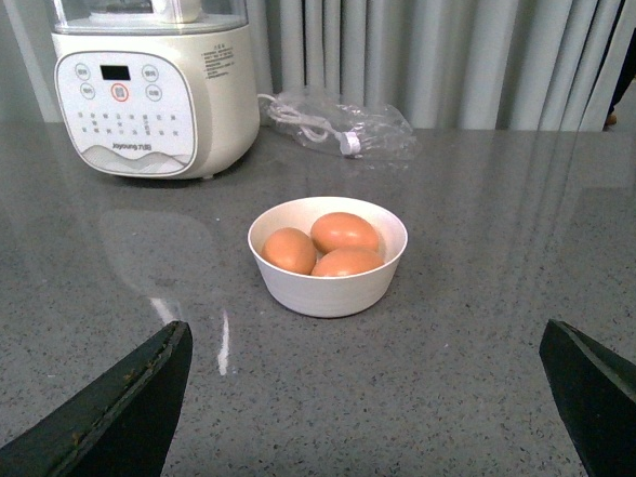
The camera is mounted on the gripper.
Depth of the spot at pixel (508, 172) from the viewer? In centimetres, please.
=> 56
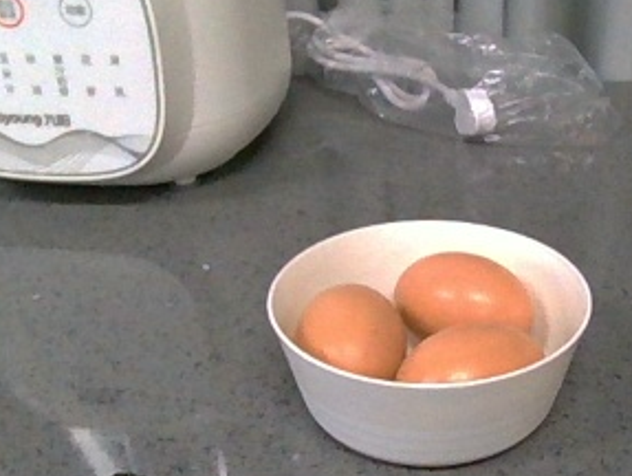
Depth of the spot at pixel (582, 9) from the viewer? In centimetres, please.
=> 72
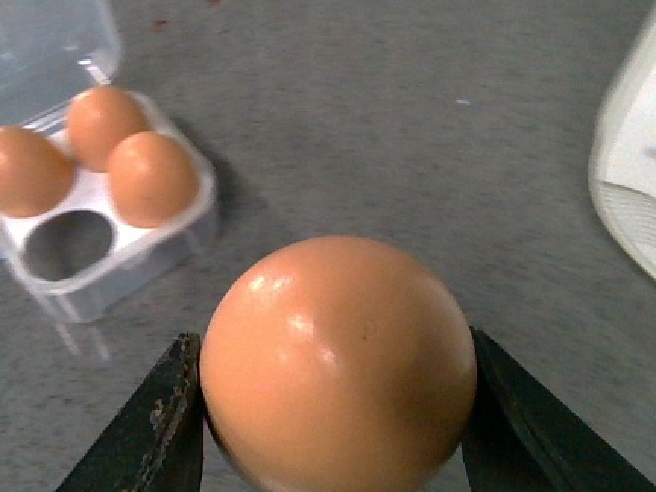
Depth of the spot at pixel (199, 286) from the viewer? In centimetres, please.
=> 29
